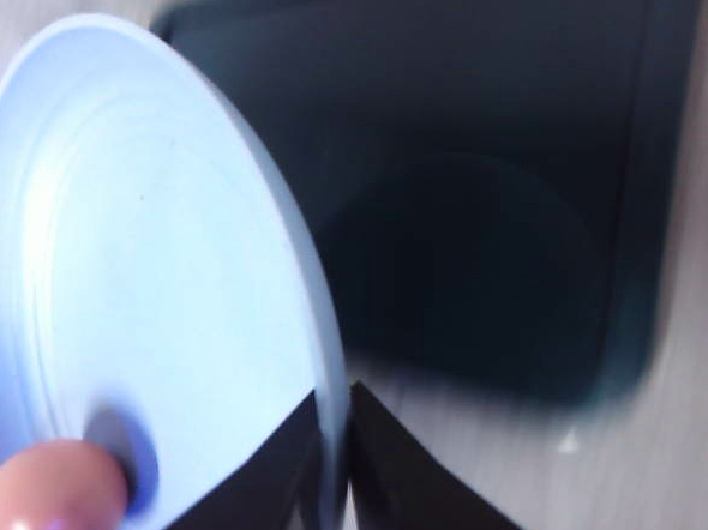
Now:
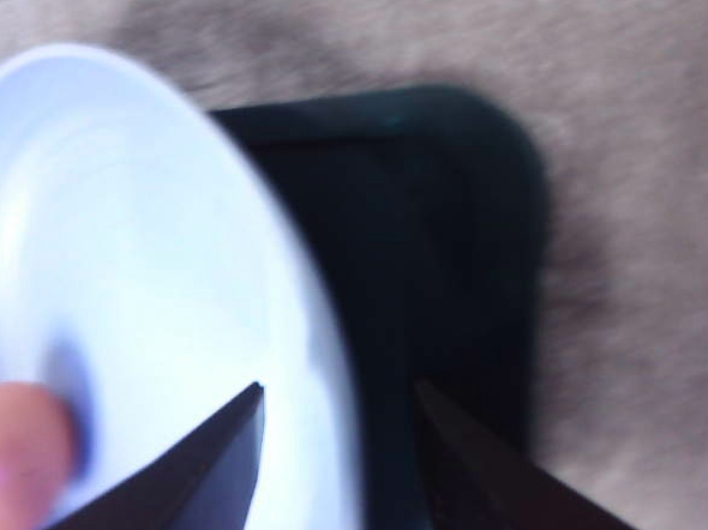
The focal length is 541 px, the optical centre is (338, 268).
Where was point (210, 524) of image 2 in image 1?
on the gripper
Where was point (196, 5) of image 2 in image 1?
out of view
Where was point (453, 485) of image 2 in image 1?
on the gripper
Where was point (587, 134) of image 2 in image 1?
out of view
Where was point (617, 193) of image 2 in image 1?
out of view
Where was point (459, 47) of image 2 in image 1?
out of view
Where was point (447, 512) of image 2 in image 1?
on the gripper
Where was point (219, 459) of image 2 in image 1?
on the gripper
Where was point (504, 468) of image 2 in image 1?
on the gripper
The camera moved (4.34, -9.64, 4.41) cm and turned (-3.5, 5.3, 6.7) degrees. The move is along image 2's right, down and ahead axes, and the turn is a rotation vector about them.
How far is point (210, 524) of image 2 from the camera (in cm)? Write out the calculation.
Same point in image 1: it moves with the camera, so can't triangulate
Estimated depth ~ 8.4 cm
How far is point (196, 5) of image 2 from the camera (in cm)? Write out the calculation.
Same point in image 1: out of view, so can't triangulate
Estimated depth ~ 14.7 cm
